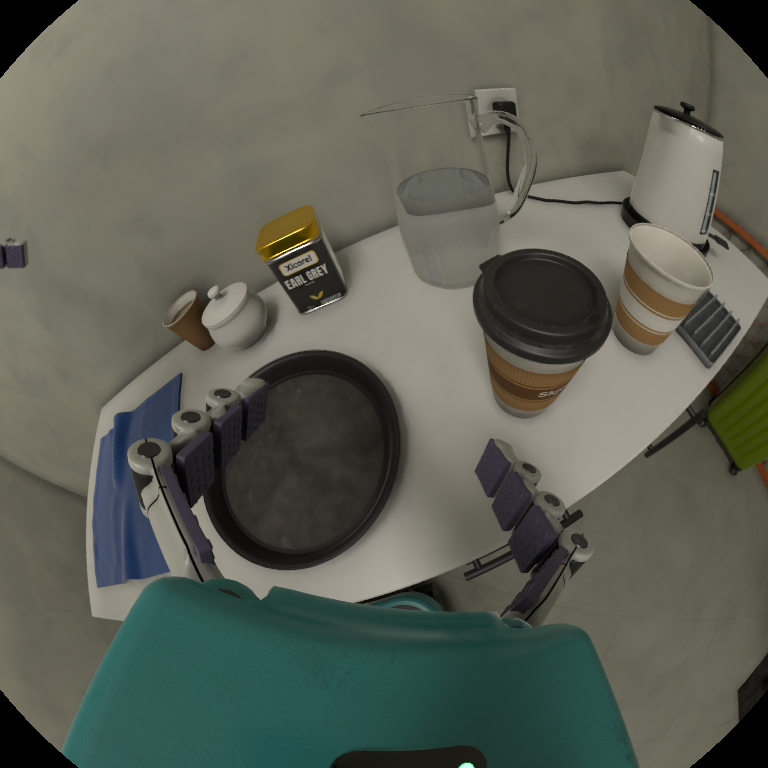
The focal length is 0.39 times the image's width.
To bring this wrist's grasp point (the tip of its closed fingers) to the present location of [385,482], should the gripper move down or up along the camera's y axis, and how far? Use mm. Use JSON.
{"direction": "down", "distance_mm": 53}

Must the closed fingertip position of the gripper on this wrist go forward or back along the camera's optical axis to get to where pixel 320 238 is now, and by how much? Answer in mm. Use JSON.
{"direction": "forward", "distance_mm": 156}

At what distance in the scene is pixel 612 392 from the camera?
218 mm

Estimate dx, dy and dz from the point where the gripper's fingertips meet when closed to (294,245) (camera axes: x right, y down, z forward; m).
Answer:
(-0.096, -0.177, 0.146)

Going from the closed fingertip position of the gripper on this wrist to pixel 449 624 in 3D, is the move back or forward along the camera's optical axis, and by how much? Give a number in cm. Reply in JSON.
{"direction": "back", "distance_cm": 10.9}

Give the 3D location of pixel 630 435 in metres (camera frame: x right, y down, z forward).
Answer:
(0.217, 0.045, 0.194)

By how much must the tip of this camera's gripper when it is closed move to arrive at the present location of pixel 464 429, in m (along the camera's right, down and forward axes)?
(0.072, 0.015, 0.097)

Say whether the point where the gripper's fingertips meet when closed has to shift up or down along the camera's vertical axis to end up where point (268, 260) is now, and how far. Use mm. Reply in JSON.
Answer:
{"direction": "up", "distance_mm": 166}

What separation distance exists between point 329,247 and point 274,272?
0.258ft

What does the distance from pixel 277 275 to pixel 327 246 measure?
0.070 m

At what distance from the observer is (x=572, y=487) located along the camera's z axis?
19.3cm

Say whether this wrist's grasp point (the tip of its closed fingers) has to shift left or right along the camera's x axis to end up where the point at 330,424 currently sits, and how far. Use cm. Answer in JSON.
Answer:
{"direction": "left", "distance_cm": 4.8}

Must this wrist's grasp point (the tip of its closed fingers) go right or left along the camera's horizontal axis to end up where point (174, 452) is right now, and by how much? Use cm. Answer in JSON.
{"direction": "left", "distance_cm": 6.4}

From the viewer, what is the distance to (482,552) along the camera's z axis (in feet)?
0.623

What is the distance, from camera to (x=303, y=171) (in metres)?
0.327

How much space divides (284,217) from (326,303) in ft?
0.422

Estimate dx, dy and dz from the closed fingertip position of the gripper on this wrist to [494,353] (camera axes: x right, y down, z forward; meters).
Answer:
(0.072, -0.043, 0.028)

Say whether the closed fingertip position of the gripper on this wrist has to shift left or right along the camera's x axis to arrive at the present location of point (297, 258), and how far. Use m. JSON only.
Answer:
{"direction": "left", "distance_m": 0.096}

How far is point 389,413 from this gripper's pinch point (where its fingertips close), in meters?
0.100

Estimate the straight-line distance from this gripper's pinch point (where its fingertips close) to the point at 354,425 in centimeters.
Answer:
12.6
